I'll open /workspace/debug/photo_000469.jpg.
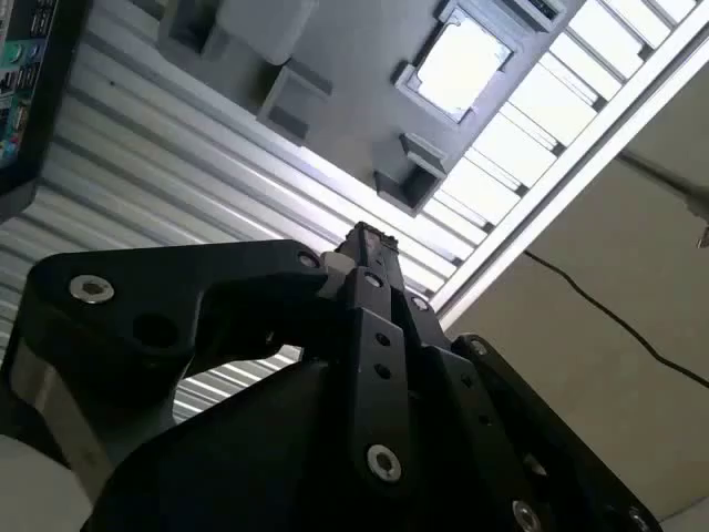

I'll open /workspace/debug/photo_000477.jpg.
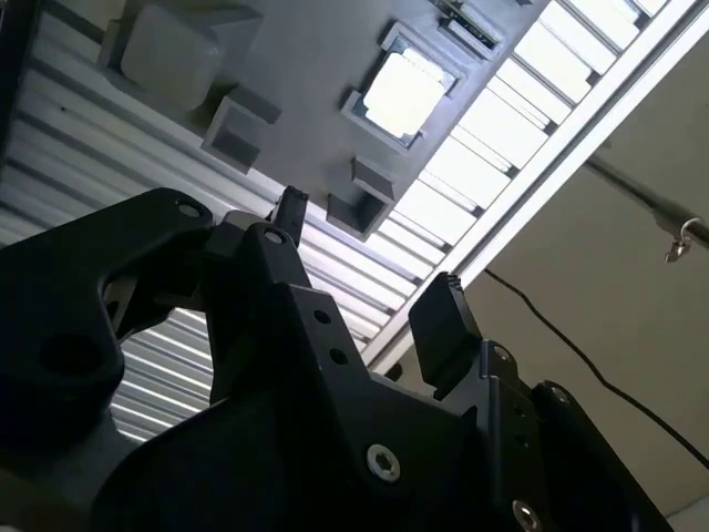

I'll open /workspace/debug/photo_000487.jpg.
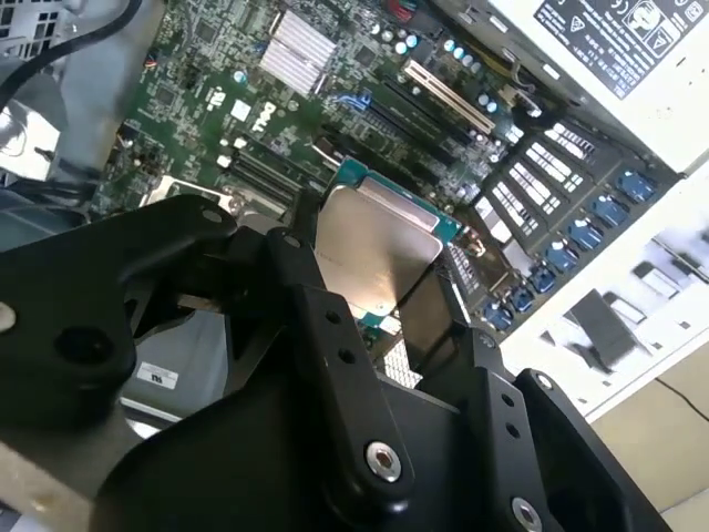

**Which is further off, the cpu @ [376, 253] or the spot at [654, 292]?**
Of the two, the cpu @ [376, 253] and the spot at [654, 292], the farther is the spot at [654, 292].

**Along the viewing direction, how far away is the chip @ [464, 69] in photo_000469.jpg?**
Looking through the camera, the chip @ [464, 69] in photo_000469.jpg is about 0.281m away.

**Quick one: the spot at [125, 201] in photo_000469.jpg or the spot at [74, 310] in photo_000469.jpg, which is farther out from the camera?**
Between the spot at [74, 310] in photo_000469.jpg and the spot at [125, 201] in photo_000469.jpg, the more distant from the lens is the spot at [125, 201] in photo_000469.jpg.

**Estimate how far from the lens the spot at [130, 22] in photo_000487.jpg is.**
Looking through the camera, the spot at [130, 22] in photo_000487.jpg is about 0.324m away.

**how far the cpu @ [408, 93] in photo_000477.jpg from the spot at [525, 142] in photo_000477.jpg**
The cpu @ [408, 93] in photo_000477.jpg and the spot at [525, 142] in photo_000477.jpg sit about 0.102m from each other.

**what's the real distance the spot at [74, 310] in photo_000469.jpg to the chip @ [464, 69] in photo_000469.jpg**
Measured point to point, the spot at [74, 310] in photo_000469.jpg and the chip @ [464, 69] in photo_000469.jpg are 0.278m apart.

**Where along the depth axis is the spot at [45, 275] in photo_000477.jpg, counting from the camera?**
The estimated depth of the spot at [45, 275] in photo_000477.jpg from the camera is 0.068m.

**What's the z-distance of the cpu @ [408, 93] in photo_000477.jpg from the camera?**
The image puts the cpu @ [408, 93] in photo_000477.jpg at a depth of 0.281m.

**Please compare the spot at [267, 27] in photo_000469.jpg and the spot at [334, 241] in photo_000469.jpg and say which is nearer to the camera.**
Comparing the spot at [267, 27] in photo_000469.jpg and the spot at [334, 241] in photo_000469.jpg, the smaller distance from the camera belongs to the spot at [267, 27] in photo_000469.jpg.

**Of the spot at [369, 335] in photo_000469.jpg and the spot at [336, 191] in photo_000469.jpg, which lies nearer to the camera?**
Between the spot at [369, 335] in photo_000469.jpg and the spot at [336, 191] in photo_000469.jpg, the one that comes first in depth is the spot at [369, 335] in photo_000469.jpg.

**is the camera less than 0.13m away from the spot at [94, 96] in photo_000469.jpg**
no

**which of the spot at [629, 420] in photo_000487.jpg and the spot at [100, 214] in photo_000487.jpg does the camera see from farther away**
For the spot at [629, 420] in photo_000487.jpg versus the spot at [100, 214] in photo_000487.jpg, the deeper object is the spot at [629, 420] in photo_000487.jpg.

